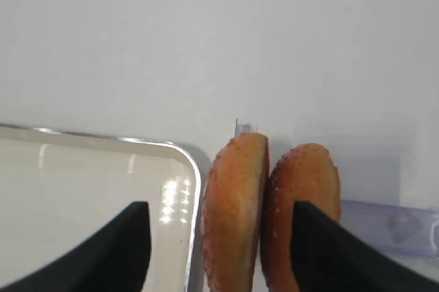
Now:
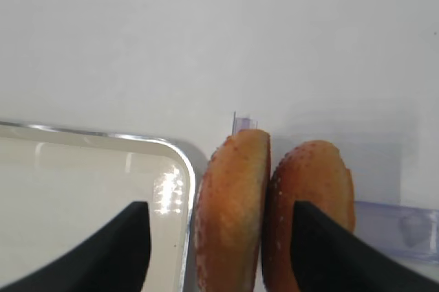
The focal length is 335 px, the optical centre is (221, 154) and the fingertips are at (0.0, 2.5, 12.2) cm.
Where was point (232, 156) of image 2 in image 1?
[234, 155]
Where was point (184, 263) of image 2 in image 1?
[190, 255]
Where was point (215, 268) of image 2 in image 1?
[219, 250]
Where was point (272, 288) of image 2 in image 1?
[269, 274]
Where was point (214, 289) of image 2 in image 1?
[218, 268]
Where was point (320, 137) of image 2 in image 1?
[315, 142]
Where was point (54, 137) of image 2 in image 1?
[58, 139]
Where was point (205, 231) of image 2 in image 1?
[211, 218]
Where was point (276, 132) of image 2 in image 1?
[275, 137]
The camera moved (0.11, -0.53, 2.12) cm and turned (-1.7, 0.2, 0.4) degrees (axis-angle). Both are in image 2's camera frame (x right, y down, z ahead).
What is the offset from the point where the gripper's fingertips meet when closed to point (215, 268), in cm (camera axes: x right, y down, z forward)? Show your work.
In image 1: (219, 250)
Lens distortion: small
Without the rotation = (219, 250) rotated by (1.7, -0.2, -0.4) degrees = (218, 239)
Parallax in y = 239 - 268 = -29 px
Pixels from centre = 239 - 154 = 85 px
Depth = (focal length * move down - pixels from centre * move ahead) / parallax = (335 * (-0.53) - 85 * 2.12) / (-29) = (-177.55 - 180.2) / (-29) = -357.75 / (-29) = 12.3 cm
Right of the camera = (x - centre x) * depth / focal length = (215 - 221) * 12.3 / 335 = -0.2 cm
Down from the camera = (y - centre y) * depth / focal length = (268 - 154) * 12.3 / 335 = 4.2 cm
Offset = (right, down, depth) - fingertips = (-0.2, 4.2, 12.3) - (0.0, 2.5, 12.2) = (-0.2, 1.7, 0.1) cm
Would closing now pinch that exact spot? maybe
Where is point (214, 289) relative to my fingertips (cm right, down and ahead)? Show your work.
In image 1: (218, 268)
Lens distortion: small
Without the rotation = (218, 268) rotated by (1.7, -0.2, -0.4) degrees = (218, 257)
Parallax in y = 257 - 289 = -32 px
Pixels from centre = 257 - 154 = 103 px
Depth = (focal length * move down - pixels from centre * move ahead) / parallax = (335 * (-0.53) - 103 * 2.12) / (-32) = (-177.55 - 218.36) / (-32) = -395.91 / (-32) = 12.4 cm
Right of the camera = (x - centre x) * depth / focal length = (214 - 221) * 12.4 / 335 = -0.3 cm
Down from the camera = (y - centre y) * depth / focal length = (289 - 154) * 12.4 / 335 = 5.0 cm
Offset = (right, down, depth) - fingertips = (-0.3, 5.0, 12.4) - (0.0, 2.5, 12.2) = (-0.3, 2.5, 0.2) cm
Would closing now pinch that exact spot? no
